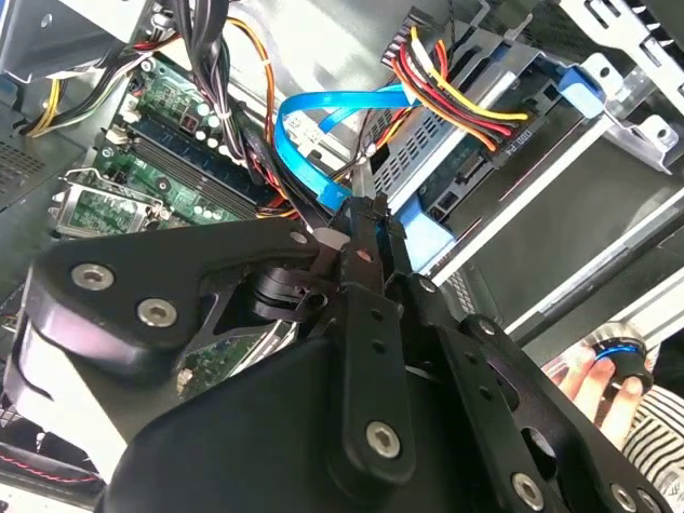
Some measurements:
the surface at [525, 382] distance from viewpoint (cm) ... 10
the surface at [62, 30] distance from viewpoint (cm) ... 17
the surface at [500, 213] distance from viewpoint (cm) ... 18
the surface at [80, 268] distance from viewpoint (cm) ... 7
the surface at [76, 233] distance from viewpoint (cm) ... 32
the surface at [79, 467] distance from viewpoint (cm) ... 28
